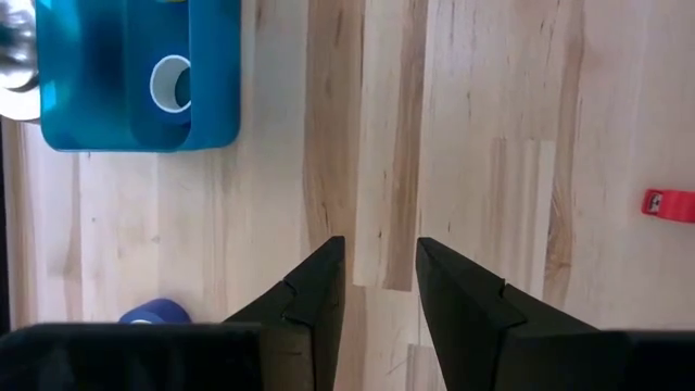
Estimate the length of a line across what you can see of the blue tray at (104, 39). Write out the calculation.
True size ~ 13.8 cm
Opposite edges: (39, 76), (239, 76)
Apparent size = 239 - 39 = 200 px
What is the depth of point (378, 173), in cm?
25.9
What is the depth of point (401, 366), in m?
0.265
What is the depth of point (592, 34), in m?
0.219
